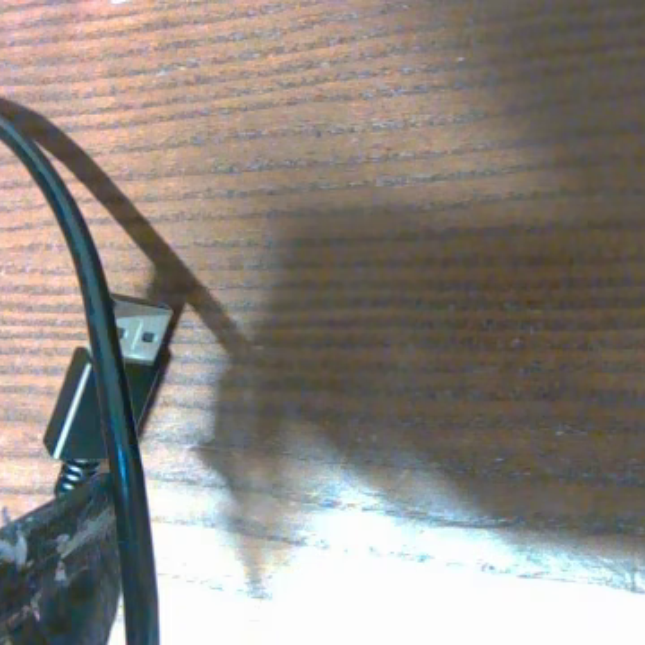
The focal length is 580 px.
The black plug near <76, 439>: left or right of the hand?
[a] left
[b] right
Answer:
a
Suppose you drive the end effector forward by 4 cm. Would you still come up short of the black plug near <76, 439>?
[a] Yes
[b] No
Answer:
b
